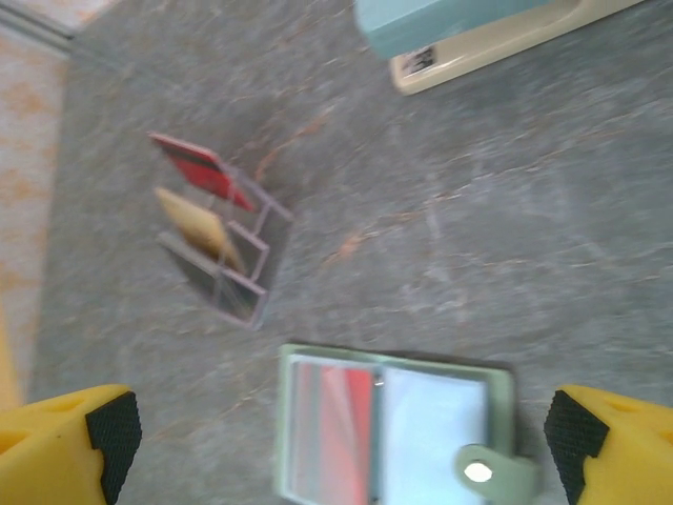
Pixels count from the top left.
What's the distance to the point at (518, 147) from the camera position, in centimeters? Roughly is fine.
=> 22
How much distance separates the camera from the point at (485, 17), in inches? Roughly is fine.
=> 8
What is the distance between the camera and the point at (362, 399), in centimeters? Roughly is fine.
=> 25
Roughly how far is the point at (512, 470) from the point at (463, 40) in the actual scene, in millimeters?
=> 225
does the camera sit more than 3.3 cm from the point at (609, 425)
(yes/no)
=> Yes.
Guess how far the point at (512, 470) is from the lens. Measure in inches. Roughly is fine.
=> 7
